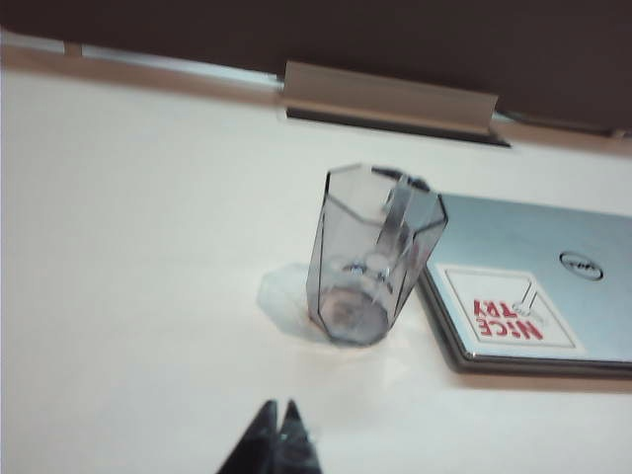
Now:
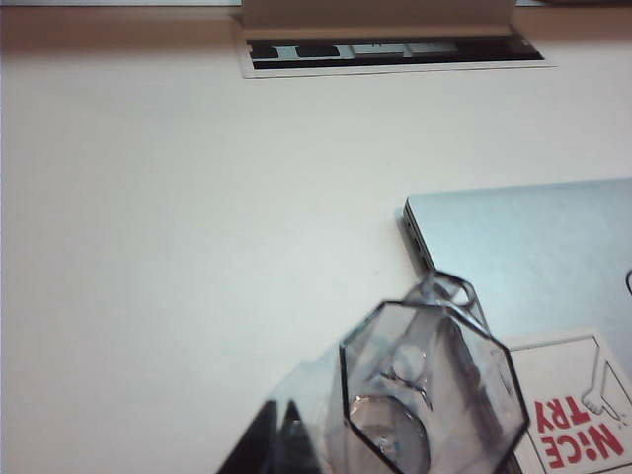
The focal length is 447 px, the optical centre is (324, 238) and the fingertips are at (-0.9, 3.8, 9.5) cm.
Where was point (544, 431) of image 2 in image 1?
[479, 315]
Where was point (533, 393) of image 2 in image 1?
[473, 295]
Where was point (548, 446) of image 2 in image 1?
[481, 323]
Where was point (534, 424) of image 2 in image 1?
[471, 311]
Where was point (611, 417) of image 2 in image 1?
[536, 319]
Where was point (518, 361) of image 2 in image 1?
[464, 278]
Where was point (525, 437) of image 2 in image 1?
[463, 315]
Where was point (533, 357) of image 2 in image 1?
[476, 278]
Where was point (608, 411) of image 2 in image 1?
[533, 316]
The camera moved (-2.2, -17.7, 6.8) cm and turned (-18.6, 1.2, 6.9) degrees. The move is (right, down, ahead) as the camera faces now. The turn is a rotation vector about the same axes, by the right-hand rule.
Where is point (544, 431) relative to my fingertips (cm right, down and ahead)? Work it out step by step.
In image 1: (479, 315)
Lens distortion: small
Corrected for the turn = (479, 315) rotated by (18.6, -1.2, -6.9) degrees = (468, 150)
Shift in y = 150 - 431 = -281 px
Pixels from centre = 150 - 238 = -88 px
Depth = (focal length * move down - pixels from centre * move ahead) / shift = (447 * (-17.7) - (-88) * 6.8) / (-281) = (-7911.9 - (-598.4)) / (-281) = -7313.5 / (-281) = 26.0 cm
Right of the camera ~ 12.7 cm
Down from the camera ~ 11.1 cm
From the fingertips = (right, down, depth) - fingertips = (12.7, 11.1, 26.0) - (-0.9, 3.8, 9.5) = (13.6, 7.3, 16.5) cm
Between the fingers? no
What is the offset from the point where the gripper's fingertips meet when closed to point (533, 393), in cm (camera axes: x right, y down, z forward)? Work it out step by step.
In image 1: (473, 295)
Lens distortion: small
Corrected for the turn = (473, 295) rotated by (18.6, -1.2, -6.9) degrees = (462, 131)
Shift in y = 131 - 393 = -262 px
Pixels from centre = 131 - 238 = -107 px
Depth = (focal length * move down - pixels from centre * move ahead) / shift = (447 * (-17.7) - (-107) * 6.8) / (-262) = (-7911.9 - (-727.6)) / (-262) = -7184.3 / (-262) = 27.4 cm
Right of the camera ~ 12.7 cm
Down from the camera ~ 9.4 cm
From the fingertips = (right, down, depth) - fingertips = (12.7, 9.4, 27.4) - (-0.9, 3.8, 9.5) = (13.6, 5.6, 17.9) cm
Between the fingers? no
